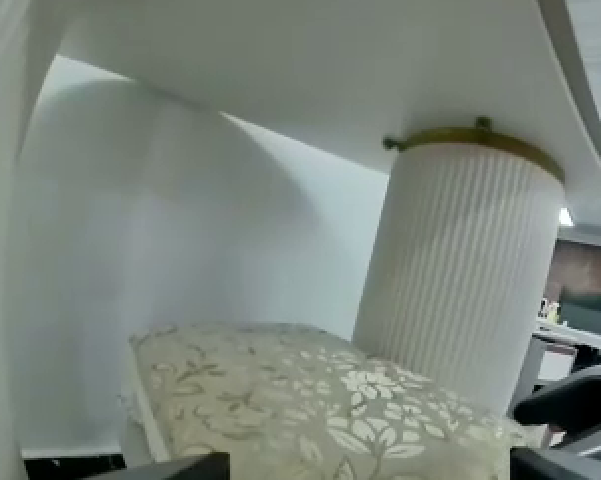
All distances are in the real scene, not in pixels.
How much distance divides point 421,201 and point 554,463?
0.35m

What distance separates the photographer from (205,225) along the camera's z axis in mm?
568

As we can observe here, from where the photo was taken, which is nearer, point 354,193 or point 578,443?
point 578,443

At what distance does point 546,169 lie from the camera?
0.31 meters

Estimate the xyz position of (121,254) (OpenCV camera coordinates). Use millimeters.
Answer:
(-301, 15, 496)

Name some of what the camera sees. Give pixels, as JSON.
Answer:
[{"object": "cushion", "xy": [334, 441]}]

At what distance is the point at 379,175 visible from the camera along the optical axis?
776 mm

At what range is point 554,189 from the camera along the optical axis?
0.32 metres

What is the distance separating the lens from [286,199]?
25.56 inches

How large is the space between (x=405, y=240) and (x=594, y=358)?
372.5cm

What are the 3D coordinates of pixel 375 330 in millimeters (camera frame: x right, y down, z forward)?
(103, 125, 392)

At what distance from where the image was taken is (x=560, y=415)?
0.562ft

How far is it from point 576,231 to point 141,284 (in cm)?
654.0

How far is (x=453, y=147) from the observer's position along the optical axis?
1.154 ft

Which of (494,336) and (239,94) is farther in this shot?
(239,94)

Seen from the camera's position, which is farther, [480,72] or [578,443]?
[480,72]

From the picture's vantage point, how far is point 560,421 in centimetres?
17.0

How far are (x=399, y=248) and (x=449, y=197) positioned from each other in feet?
0.31
